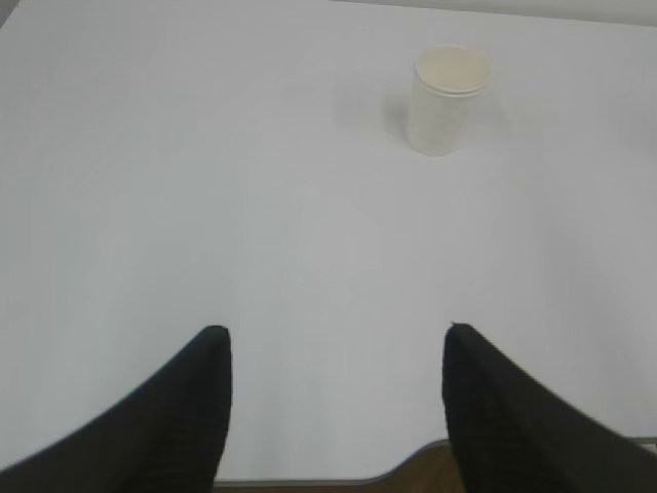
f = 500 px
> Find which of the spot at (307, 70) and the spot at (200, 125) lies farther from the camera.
spot at (307, 70)
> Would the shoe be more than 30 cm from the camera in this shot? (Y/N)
Can't see any shoe
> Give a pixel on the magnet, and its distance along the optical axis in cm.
Not in view
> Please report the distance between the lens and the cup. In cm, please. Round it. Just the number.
45
